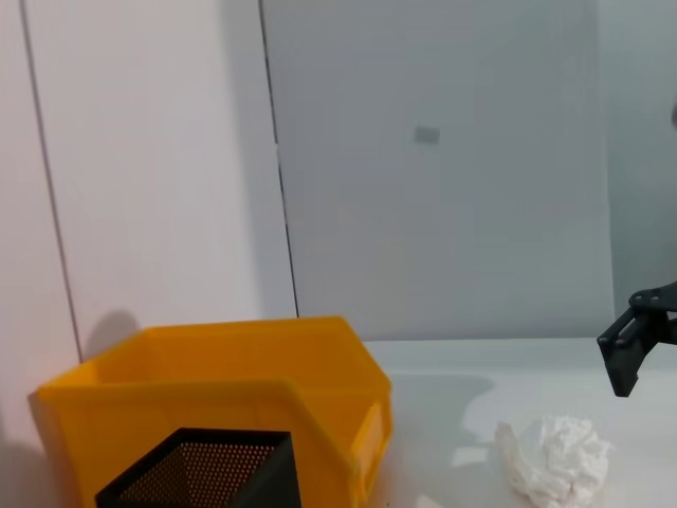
<question>Pixel <408, 212> is how far from the camera?</question>
<answer>33.1 in</answer>
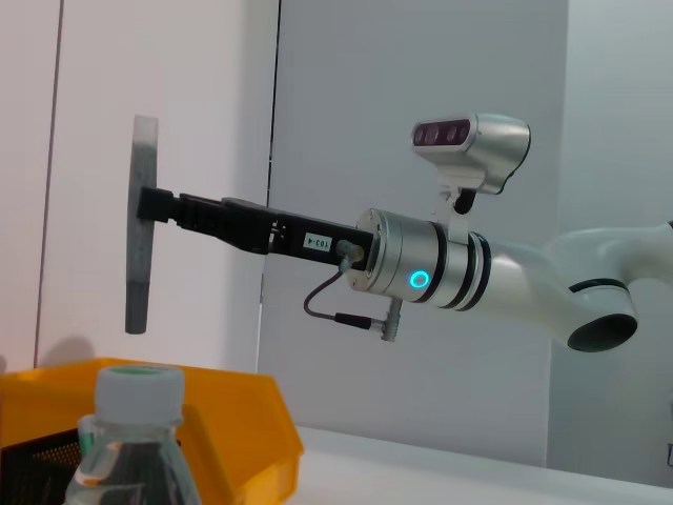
<question>Pixel <585, 23> is how far from the camera?</question>
<answer>97.9 in</answer>
